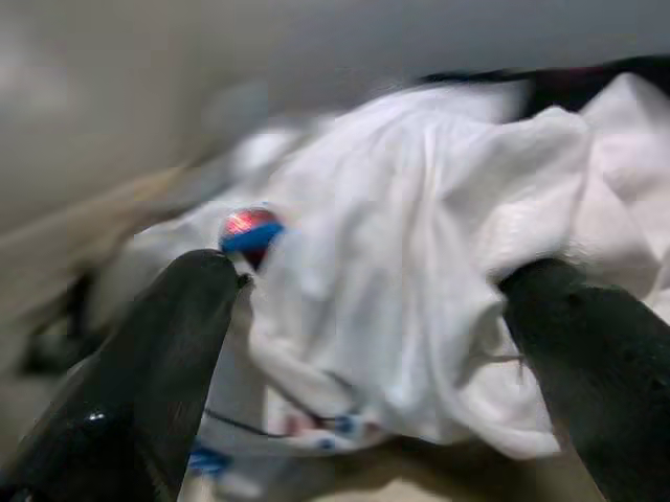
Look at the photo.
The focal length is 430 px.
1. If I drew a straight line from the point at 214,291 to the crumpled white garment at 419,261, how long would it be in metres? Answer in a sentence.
A straight line from the point at 214,291 to the crumpled white garment at 419,261 would be 0.05 metres long.
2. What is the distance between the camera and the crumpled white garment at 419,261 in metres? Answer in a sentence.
The distance from the camera to the crumpled white garment at 419,261 is 0.10 metres.
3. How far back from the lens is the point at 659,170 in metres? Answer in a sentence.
From the viewpoint of this photo, the point at 659,170 is 0.10 metres away.
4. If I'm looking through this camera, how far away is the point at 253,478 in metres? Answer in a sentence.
The point at 253,478 lies at roughly 0.12 metres from the camera.
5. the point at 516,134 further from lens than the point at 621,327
Yep
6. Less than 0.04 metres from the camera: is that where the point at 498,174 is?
Nope
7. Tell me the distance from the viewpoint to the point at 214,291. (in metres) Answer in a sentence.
From where the picture was taken, the point at 214,291 is about 0.09 metres away.
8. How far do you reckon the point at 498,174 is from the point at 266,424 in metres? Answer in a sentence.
Between the point at 498,174 and the point at 266,424, the distance is 0.09 metres.
